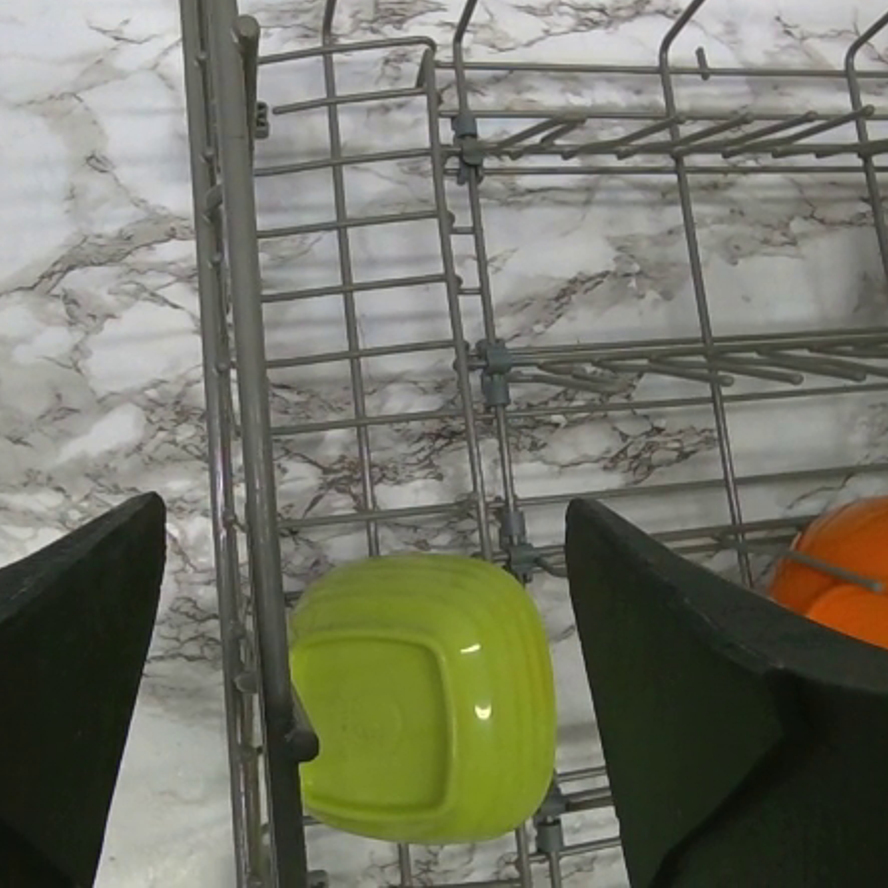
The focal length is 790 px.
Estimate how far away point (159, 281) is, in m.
0.372
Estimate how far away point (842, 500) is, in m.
0.412
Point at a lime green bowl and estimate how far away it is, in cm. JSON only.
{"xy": [421, 672], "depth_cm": 25.0}
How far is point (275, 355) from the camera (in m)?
0.377
